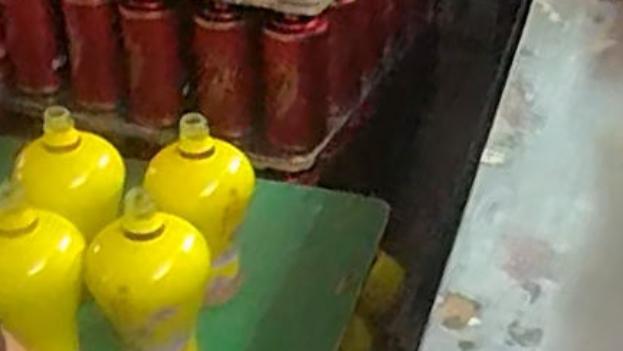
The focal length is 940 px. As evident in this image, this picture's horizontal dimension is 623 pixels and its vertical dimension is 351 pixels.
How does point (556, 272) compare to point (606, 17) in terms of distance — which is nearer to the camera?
point (556, 272)

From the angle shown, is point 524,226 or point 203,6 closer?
point 524,226

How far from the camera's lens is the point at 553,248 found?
2.040 ft

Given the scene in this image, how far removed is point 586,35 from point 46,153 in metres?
0.55

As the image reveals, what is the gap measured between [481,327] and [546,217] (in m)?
0.13

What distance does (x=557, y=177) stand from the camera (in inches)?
27.65

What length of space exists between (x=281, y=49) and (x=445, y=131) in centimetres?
47.2

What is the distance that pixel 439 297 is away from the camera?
1.885ft

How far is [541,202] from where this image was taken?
0.67 meters

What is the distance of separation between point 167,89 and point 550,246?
79.3 centimetres

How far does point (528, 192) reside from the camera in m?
0.68

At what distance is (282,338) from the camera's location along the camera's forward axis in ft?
3.70

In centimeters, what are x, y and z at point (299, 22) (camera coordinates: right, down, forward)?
(-1.4, -18.9, 116.4)

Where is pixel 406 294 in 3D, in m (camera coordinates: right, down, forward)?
(0.113, 0.142, 1.121)

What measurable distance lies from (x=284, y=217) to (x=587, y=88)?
477 mm

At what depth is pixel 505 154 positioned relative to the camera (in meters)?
0.72

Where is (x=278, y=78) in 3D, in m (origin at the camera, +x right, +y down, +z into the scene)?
(-0.042, -0.125, 1.213)

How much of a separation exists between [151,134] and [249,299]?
325 mm

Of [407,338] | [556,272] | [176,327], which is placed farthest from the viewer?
[407,338]

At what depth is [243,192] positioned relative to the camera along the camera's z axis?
95.0 cm

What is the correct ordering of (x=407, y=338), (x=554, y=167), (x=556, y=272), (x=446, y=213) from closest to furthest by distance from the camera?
(x=556, y=272)
(x=554, y=167)
(x=407, y=338)
(x=446, y=213)

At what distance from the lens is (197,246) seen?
87.0 centimetres

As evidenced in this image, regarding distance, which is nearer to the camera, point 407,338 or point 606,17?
point 606,17
